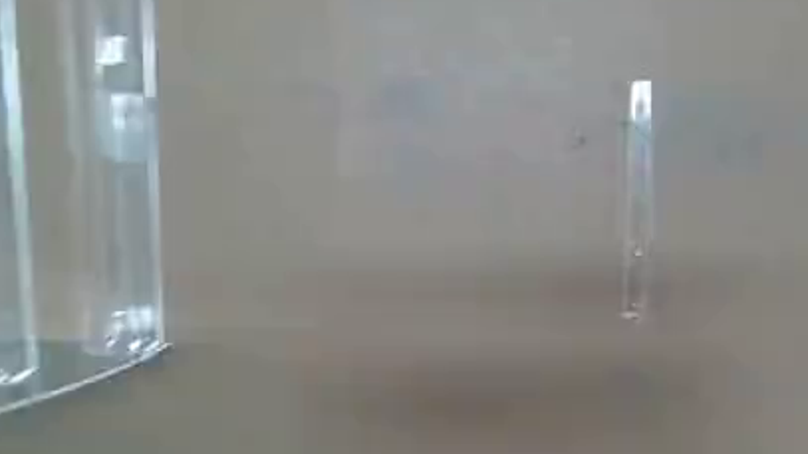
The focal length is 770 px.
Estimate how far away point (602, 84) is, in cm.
54.8
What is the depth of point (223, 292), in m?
0.574
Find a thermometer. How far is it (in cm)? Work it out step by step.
Location: (636, 203)
Edge pixels: (635, 322), (641, 80)
Size in pixels = sqrt((641 - 635)^2 + (322 - 80)^2) = 242 px
Real size: about 17.6 cm
Distance from the camera = focal length * real size / size in pixels = 770 * 17.6 / 242 = 56.0 cm
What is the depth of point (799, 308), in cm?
57.4
